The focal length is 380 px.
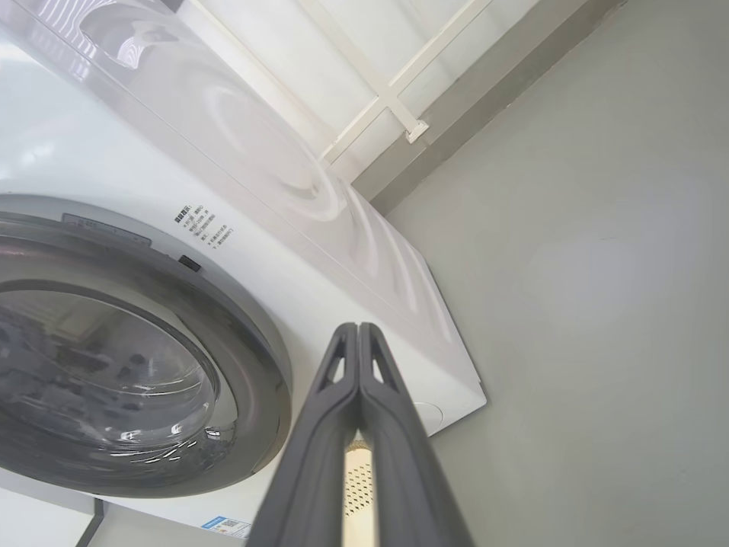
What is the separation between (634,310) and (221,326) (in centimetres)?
52.3

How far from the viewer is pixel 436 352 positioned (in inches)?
20.05

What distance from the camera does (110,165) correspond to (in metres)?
0.308

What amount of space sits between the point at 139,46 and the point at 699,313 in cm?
71.3

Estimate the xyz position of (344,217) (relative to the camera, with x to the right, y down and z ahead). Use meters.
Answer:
(-0.034, -0.088, 0.598)

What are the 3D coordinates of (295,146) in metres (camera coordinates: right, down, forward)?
(-0.122, -0.218, 0.656)

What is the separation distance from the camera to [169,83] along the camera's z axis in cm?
40.8

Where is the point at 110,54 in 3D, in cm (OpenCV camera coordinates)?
(-23.9, -20.6, 34.8)

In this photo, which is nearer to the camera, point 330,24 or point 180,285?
point 180,285

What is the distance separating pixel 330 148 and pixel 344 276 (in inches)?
35.48

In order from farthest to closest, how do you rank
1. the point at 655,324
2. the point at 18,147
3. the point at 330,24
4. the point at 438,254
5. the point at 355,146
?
1. the point at 355,146
2. the point at 330,24
3. the point at 438,254
4. the point at 655,324
5. the point at 18,147

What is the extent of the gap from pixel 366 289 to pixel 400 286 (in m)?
0.130

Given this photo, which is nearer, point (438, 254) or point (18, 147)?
point (18, 147)

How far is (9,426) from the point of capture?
0.452 meters

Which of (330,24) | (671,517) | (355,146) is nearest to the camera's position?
(671,517)

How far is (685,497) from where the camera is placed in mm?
350

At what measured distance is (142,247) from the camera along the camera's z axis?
0.320 metres

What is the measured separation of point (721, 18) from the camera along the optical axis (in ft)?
2.320

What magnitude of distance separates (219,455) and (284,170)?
403mm

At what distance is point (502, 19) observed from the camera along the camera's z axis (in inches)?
46.75

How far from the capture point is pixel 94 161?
0.304 meters

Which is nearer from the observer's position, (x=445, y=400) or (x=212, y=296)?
(x=212, y=296)

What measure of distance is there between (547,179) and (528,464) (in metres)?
0.569
